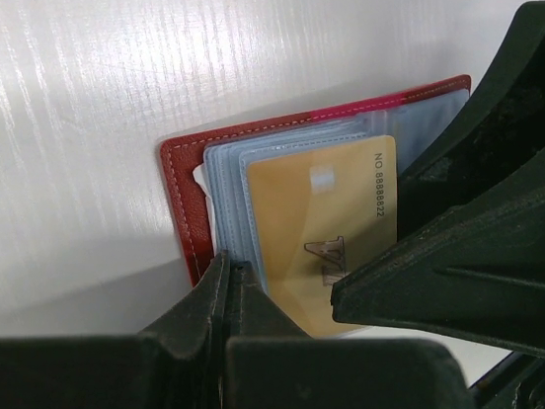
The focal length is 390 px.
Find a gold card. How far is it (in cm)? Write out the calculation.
Location: (323, 202)
Edges: (262, 252), (396, 228)
Span in pixels = sqrt((396 - 262)**2 + (252 - 228)**2) = 136 px
Physical span ~ 5.2 cm
Depth = focal length * physical span / span in pixels = 390 * 5.2 / 136 = 14.9 cm
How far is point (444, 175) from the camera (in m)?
0.145
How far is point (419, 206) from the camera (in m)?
0.150
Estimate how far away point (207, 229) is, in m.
0.145
